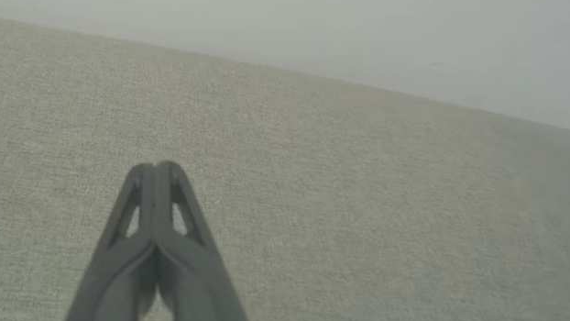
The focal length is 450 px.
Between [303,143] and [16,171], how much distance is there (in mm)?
198

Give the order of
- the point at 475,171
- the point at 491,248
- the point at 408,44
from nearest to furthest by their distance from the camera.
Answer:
the point at 491,248 < the point at 475,171 < the point at 408,44

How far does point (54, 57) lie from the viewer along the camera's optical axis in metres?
0.338

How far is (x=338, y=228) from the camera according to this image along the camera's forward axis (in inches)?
10.95

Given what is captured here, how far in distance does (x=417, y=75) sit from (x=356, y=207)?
1.488 ft

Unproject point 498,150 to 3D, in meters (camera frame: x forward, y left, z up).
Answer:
(0.437, -0.180, 0.009)

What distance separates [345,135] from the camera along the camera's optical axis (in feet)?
1.216

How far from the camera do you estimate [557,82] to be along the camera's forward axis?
0.762m

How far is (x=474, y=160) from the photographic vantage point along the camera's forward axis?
1.328 ft

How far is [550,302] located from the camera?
0.295m

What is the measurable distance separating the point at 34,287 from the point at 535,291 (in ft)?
0.904

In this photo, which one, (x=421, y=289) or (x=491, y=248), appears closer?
(x=421, y=289)

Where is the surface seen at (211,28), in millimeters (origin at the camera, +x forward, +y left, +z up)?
(588, 96, 175)

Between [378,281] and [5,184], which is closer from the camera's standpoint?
[5,184]

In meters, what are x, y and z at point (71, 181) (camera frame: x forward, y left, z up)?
(0.231, 0.116, -0.012)

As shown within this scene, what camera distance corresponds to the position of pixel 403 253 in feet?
0.925

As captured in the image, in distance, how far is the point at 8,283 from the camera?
0.175m

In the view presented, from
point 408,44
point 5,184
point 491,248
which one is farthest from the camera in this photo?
point 408,44

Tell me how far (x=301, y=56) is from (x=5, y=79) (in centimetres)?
42.7

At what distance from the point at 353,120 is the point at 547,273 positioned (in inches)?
6.49

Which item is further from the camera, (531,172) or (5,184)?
(531,172)

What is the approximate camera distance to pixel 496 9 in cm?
66.4

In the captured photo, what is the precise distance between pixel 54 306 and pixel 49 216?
0.051 meters
